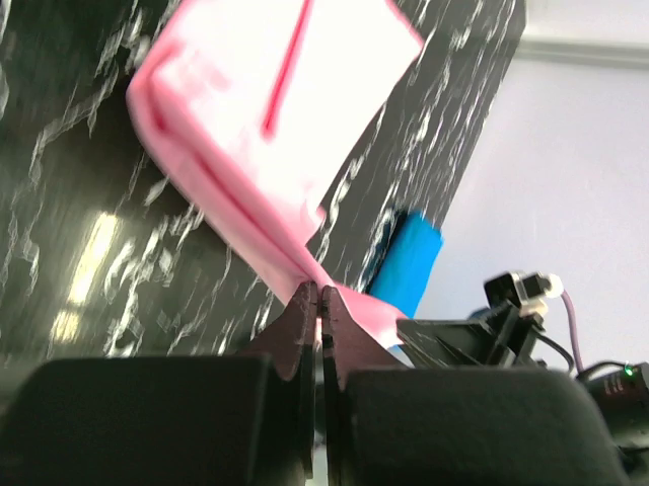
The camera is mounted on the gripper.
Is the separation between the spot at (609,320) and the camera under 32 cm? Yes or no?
no
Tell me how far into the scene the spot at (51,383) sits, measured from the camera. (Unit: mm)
33 mm
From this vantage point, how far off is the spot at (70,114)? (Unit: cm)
21 cm
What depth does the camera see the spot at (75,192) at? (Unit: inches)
9 in
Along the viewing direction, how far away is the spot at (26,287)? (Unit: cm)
22 cm
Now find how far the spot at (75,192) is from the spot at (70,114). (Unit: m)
0.04 m
